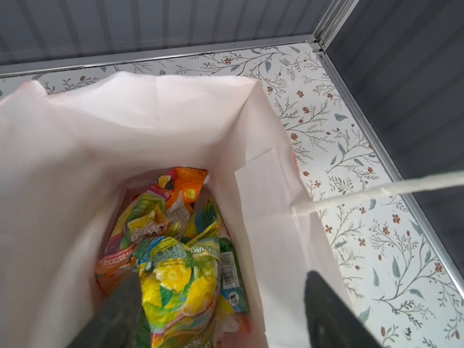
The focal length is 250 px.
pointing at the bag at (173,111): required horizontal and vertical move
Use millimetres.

Go 33 millimeters left and 27 millimeters up.

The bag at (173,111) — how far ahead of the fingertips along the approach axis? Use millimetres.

The bag at (173,111) is 103 millimeters ahead.

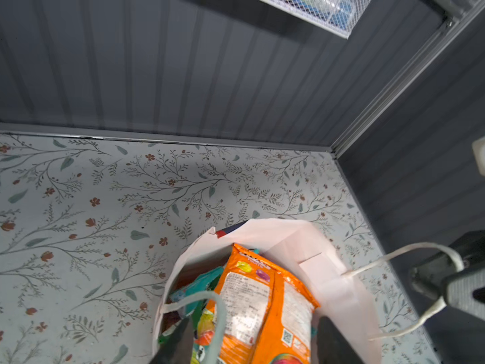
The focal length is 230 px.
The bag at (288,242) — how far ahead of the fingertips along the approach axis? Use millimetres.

The bag at (288,242) is 162 millimeters ahead.

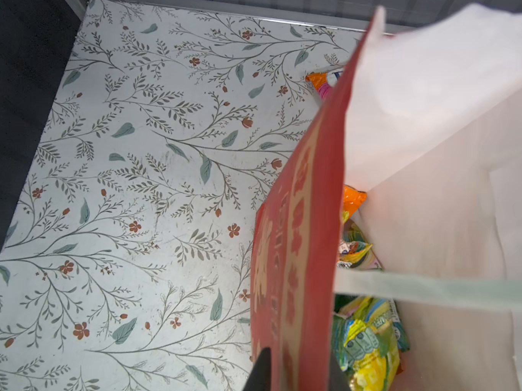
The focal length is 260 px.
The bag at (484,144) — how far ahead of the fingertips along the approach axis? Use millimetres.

The bag is 60 millimeters ahead.

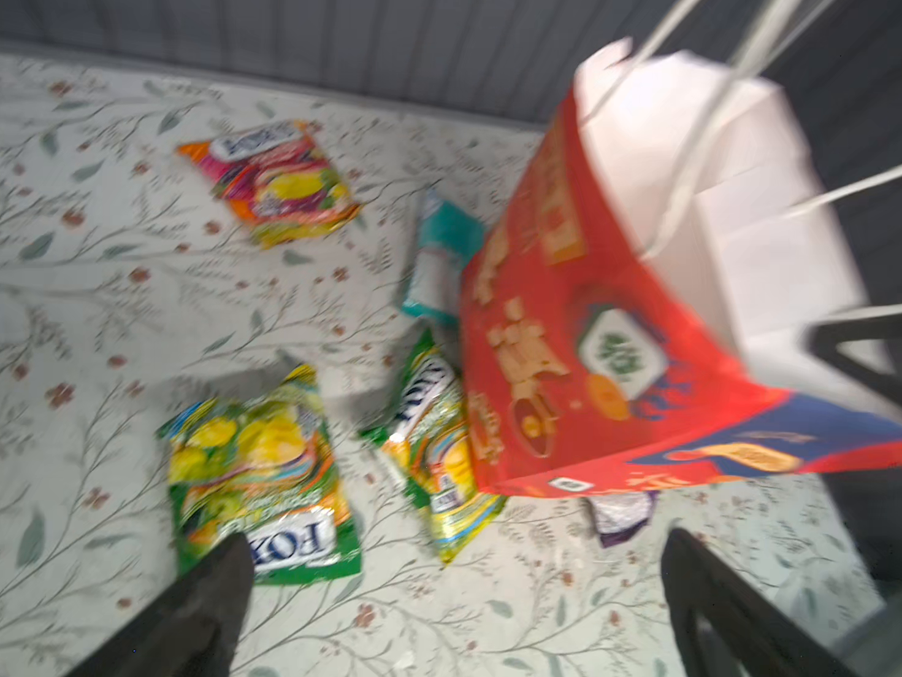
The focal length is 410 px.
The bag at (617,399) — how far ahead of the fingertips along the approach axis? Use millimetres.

The bag at (617,399) is 113 millimeters ahead.

